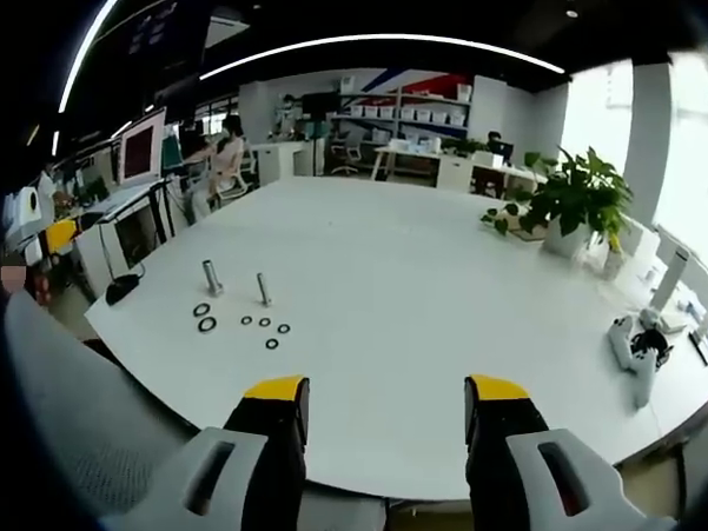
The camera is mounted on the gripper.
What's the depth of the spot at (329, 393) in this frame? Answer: 26.5 cm.
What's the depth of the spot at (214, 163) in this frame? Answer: 200.6 cm.
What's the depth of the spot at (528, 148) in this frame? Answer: 383.0 cm.
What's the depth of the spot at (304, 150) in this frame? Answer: 391.1 cm.
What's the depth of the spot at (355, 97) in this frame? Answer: 486.7 cm.
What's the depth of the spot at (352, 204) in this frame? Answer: 84.9 cm.
